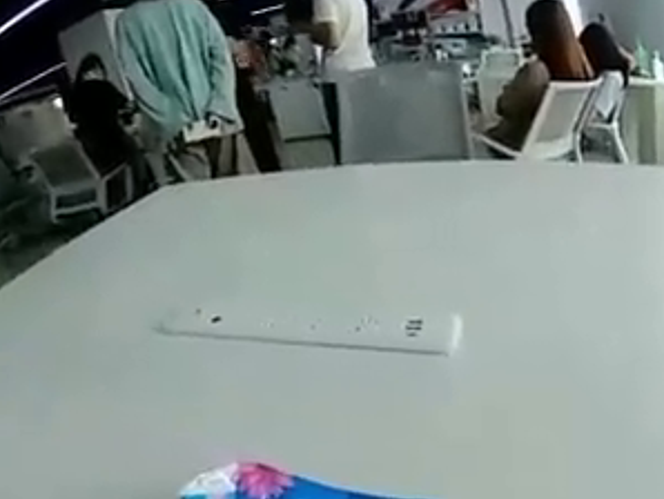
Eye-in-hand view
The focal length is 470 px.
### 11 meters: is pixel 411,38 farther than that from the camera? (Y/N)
N

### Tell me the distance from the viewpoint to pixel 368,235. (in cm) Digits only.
61.8

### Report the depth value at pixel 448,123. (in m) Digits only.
1.495

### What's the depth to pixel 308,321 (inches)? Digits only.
17.3

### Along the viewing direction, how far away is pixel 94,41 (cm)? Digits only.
466.8

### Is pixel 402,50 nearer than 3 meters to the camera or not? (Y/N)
N

